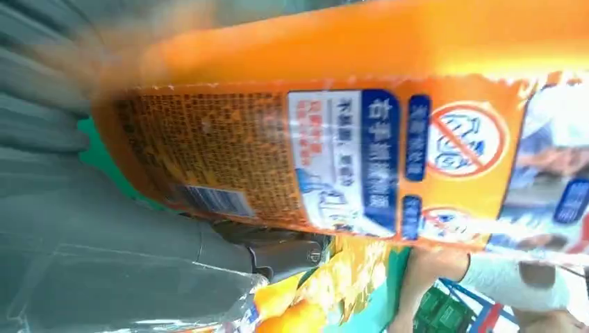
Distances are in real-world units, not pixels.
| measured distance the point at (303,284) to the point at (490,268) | 46.5 cm. |
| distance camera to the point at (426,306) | 258.9 cm. |
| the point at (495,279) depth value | 65.4 cm. |
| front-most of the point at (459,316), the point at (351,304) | The point at (351,304). |
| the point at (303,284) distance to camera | 44.9 cm. |
